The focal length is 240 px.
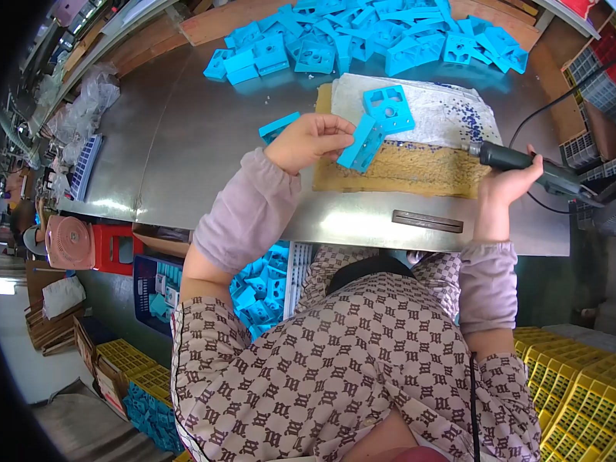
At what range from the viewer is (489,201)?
10.66 inches

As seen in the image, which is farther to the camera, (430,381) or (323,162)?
(323,162)

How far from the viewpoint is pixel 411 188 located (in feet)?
1.31

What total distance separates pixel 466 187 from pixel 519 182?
5.77 inches

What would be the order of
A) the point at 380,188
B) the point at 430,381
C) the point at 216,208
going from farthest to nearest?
the point at 380,188 → the point at 216,208 → the point at 430,381

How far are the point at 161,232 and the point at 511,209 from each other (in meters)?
1.40

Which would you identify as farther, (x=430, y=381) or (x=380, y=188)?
(x=380, y=188)

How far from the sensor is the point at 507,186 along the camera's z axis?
9.77 inches

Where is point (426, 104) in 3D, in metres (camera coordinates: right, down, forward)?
(0.233, -0.261, 0.389)

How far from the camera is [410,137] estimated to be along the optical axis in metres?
0.39

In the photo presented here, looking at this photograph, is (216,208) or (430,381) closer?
(430,381)

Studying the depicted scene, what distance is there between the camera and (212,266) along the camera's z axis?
0.32 m

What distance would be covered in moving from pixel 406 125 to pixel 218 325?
44.3 centimetres

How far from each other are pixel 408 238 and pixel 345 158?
20.3cm

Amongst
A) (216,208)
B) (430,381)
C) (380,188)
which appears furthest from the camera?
(380,188)

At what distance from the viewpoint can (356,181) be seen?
0.42 m

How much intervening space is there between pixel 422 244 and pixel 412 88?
1.071 ft

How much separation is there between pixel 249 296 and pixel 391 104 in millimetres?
790

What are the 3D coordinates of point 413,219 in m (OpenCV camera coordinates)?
(0.189, -0.020, 0.395)

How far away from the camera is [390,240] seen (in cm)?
41.8

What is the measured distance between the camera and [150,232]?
45.31 inches

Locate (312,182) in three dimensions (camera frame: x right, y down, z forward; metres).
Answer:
(0.008, -0.095, 0.455)

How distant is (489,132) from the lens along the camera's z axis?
1.146 feet
